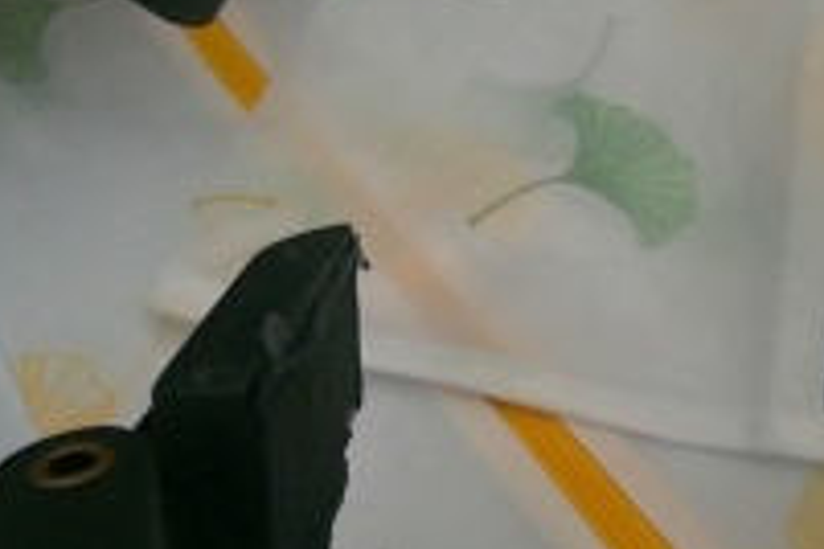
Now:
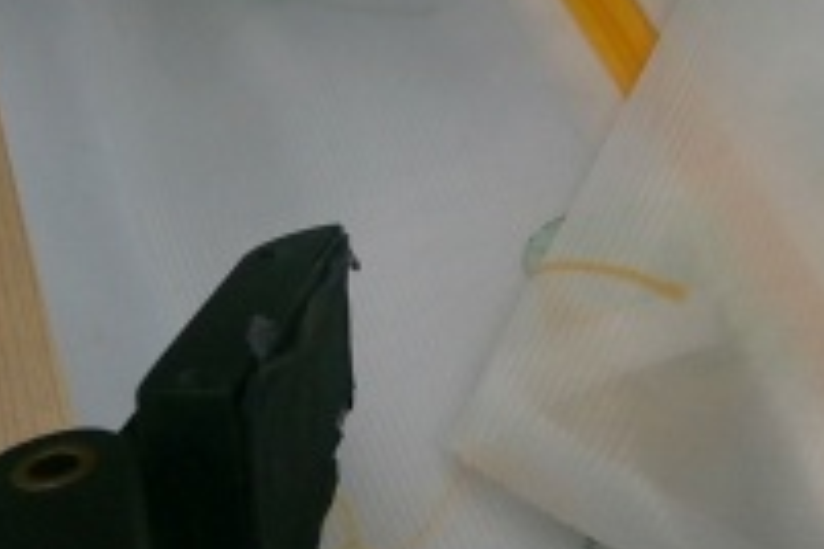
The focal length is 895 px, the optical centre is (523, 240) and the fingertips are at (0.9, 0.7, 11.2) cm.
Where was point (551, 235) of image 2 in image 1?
[203, 192]
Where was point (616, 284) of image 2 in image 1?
[238, 204]
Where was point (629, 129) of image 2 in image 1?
[250, 131]
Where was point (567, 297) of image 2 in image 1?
[210, 216]
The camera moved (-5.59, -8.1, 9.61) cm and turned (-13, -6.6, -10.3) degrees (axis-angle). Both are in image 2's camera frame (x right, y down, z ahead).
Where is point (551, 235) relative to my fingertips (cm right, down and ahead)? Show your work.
In image 1: (203, 192)
Lens distortion: small
Corrected for the turn = (203, 192) rotated by (13, 6.6, 10.3) degrees = (336, -61)
Disparity in y = -61 - 235 = -296 px
Pixels from centre = -61 - 240 = -301 px
Depth = (focal length * move down - pixels from centre * move ahead) / disparity = (895 * (-8.1) - (-301) * 9.61) / (-296) = (-7249.5 - (-2892.61)) / (-296) = -4356.89 / (-296) = 14.7 cm
Right of the camera = (x - centre x) * depth / focal length = (551 - 523) * 14.7 / 895 = 0.5 cm
Down from the camera = (y - centre y) * depth / focal length = (235 - 240) * 14.7 / 895 = -0.1 cm
From the fingertips = (right, down, depth) - fingertips = (0.5, -0.1, 14.7) - (0.9, 0.7, 11.2) = (-0.4, -0.8, 3.5) cm
If I closed now, would that point be between the fingertips? no
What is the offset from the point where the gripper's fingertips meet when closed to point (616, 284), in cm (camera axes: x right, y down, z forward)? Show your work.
In image 1: (238, 204)
Lens distortion: small
Corrected for the turn = (238, 204) rotated by (13, 6.6, 10.3) degrees = (368, -43)
Disparity in y = -43 - 284 = -327 px
Pixels from centre = -43 - 240 = -283 px
Depth = (focal length * move down - pixels from centre * move ahead) / disparity = (895 * (-8.1) - (-283) * 9.61) / (-327) = (-7249.5 - (-2719.63)) / (-327) = -4529.87 / (-327) = 13.9 cm
Right of the camera = (x - centre x) * depth / focal length = (616 - 523) * 13.9 / 895 = 1.4 cm
Down from the camera = (y - centre y) * depth / focal length = (284 - 240) * 13.9 / 895 = 0.7 cm
From the fingertips = (right, down, depth) - fingertips = (1.4, 0.7, 13.9) - (0.9, 0.7, 11.2) = (0.5, 0.0, 2.7) cm
If I closed now, would that point be between the fingertips? no
